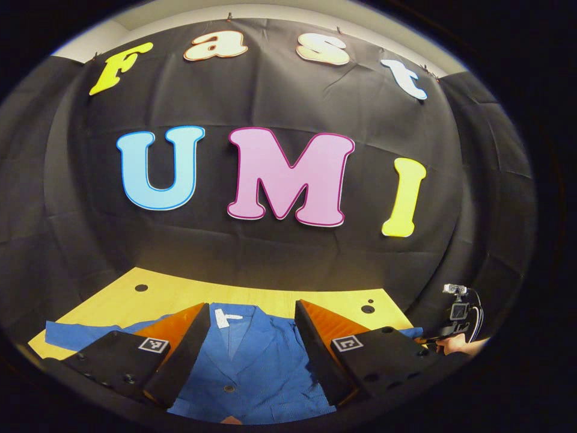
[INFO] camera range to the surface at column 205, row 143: 485 millimeters.
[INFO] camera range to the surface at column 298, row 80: 437 millimeters.
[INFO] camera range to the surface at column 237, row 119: 469 millimeters.
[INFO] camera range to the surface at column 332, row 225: 582 millimeters.
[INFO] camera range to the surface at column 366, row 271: 641 millimeters.
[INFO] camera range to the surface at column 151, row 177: 494 millimeters.
